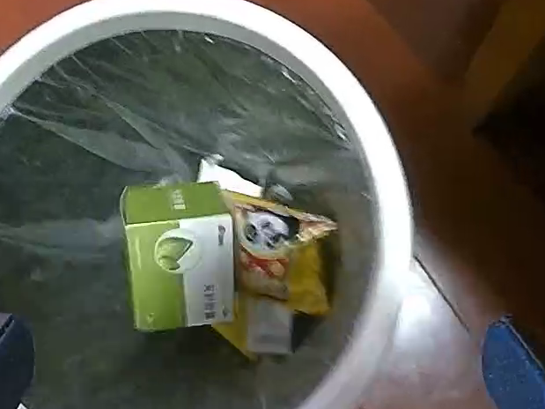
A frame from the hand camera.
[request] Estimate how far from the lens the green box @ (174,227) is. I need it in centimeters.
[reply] 33.9cm
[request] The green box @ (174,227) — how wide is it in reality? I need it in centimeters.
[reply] 6.7cm
